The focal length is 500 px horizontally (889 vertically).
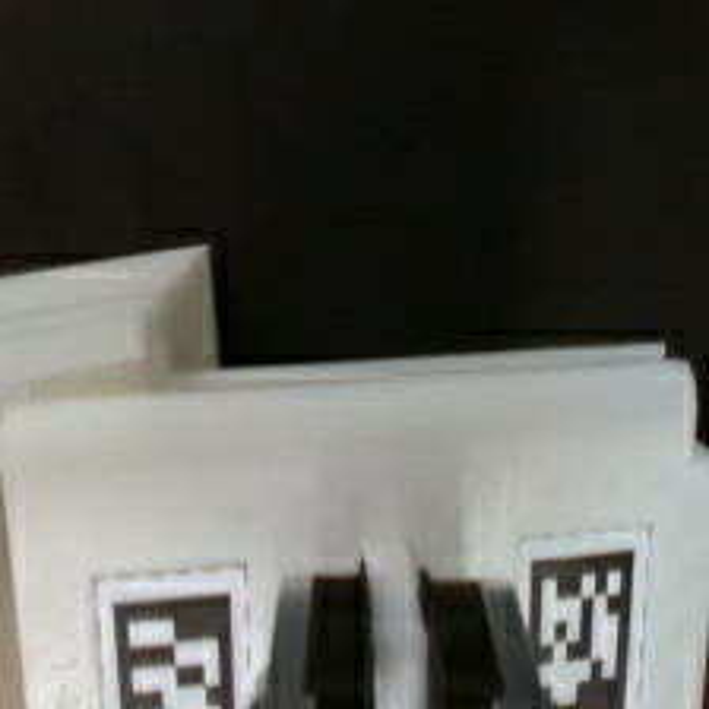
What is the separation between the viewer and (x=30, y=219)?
130 millimetres

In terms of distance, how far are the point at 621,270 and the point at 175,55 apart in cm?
12.9

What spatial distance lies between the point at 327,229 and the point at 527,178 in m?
0.057

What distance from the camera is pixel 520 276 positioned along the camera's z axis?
14.5 cm

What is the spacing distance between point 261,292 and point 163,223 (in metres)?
0.027

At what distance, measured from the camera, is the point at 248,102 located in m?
0.132

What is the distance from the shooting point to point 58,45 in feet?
0.414

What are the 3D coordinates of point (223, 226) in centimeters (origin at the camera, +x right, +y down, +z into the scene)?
(-3.7, -1.9, 13.5)

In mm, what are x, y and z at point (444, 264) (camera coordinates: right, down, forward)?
(24, -14, 142)

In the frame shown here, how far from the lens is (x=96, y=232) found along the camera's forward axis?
13.2 centimetres

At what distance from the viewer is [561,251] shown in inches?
5.72

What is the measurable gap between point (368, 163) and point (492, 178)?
1.38 inches

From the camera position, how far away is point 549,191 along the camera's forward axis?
143 mm

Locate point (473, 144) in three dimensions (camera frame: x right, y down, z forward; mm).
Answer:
(32, -32, 139)

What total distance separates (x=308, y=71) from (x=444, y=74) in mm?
37

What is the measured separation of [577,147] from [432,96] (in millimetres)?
43

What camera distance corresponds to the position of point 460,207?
14.1 centimetres

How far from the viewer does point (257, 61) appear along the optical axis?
0.131m
